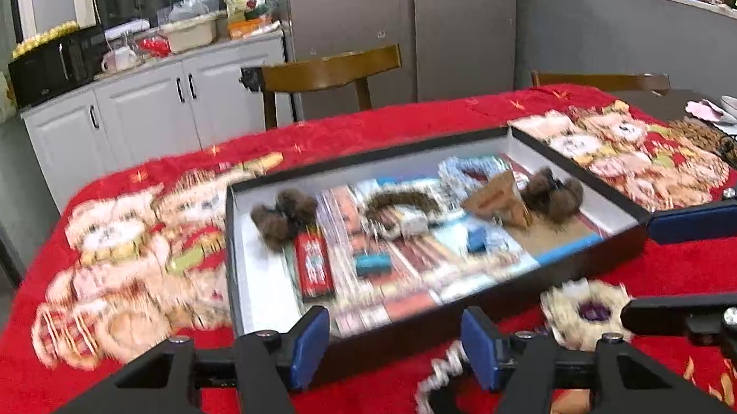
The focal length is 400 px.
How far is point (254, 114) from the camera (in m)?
1.639
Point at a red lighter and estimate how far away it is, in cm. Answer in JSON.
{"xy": [314, 264], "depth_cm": 28.6}
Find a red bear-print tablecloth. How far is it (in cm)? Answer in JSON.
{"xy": [133, 235], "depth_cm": 35.7}
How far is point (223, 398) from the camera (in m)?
0.211
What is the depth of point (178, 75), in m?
1.423
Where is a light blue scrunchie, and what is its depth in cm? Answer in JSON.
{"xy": [463, 171], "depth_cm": 39.6}
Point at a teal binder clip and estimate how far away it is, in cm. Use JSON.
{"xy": [373, 264], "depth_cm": 28.8}
